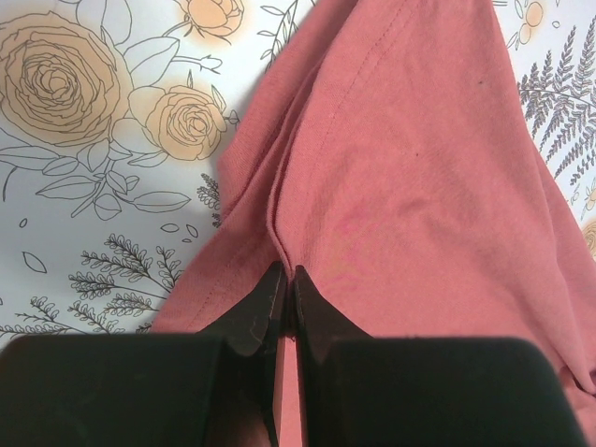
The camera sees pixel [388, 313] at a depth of 205 mm.
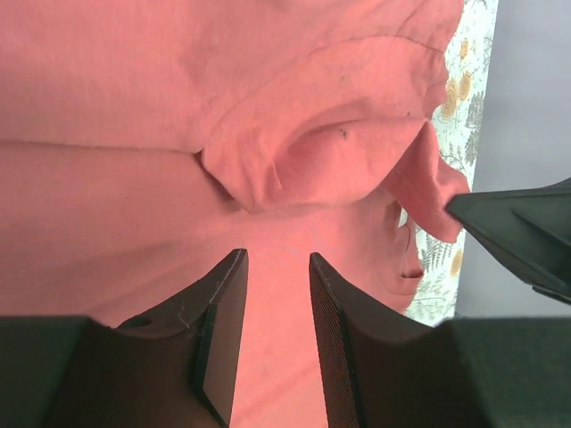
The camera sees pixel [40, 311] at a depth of 128 mm.
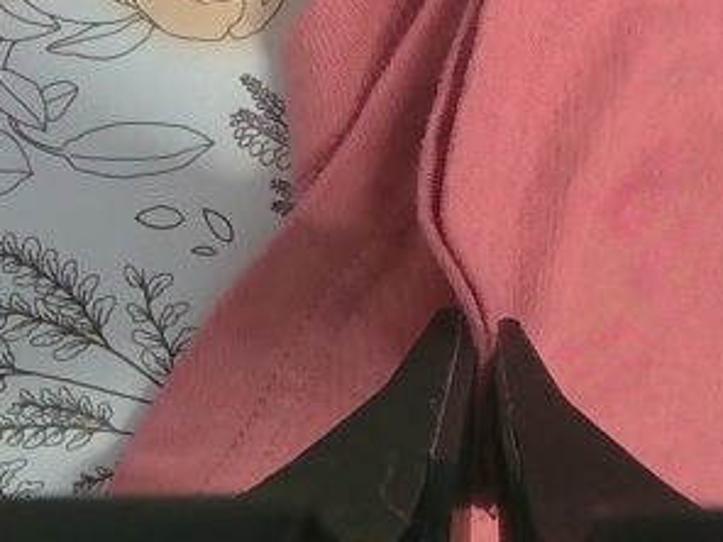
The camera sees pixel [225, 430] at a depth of 161 mm.
